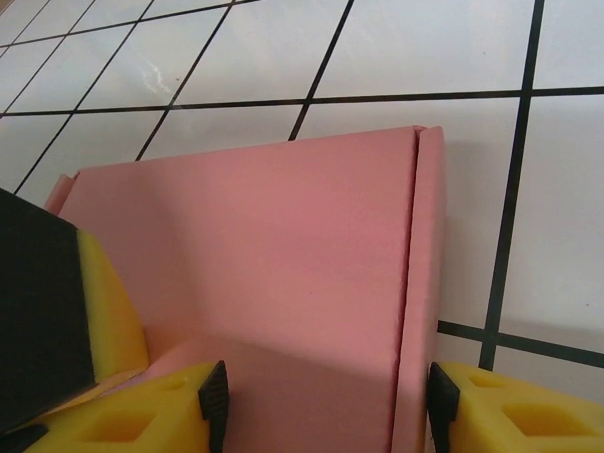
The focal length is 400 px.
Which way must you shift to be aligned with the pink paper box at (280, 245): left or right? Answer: Left.
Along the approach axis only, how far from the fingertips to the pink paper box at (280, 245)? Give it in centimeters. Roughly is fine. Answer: 3 centimetres.
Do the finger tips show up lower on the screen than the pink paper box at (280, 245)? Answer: Yes.
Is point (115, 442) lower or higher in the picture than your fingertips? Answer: Lower.
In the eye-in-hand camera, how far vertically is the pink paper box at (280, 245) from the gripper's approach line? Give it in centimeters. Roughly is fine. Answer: 2 centimetres up.
